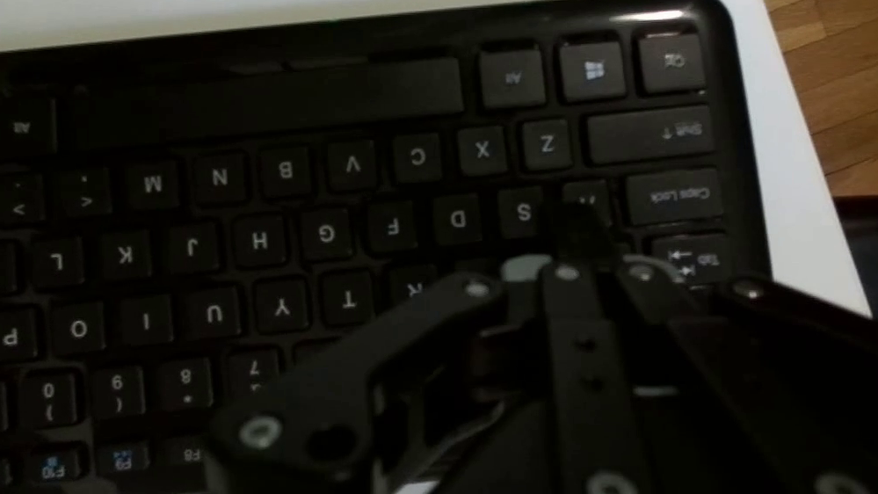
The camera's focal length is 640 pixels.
1. Would sliding the key at pixel <47, 391> leftward in the image start closing the horizontal gap to the wide space bar? Return JSON.
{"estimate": "no"}
2. Which way, left or right, is the correct direction to pan the camera to centre the key at pixel <47, 391>? Return JSON.
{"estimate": "left"}
3. Does moving the keyboard at pixel <172, 200> to the image centre require increasing its x-coordinate? Return JSON.
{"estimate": "yes"}
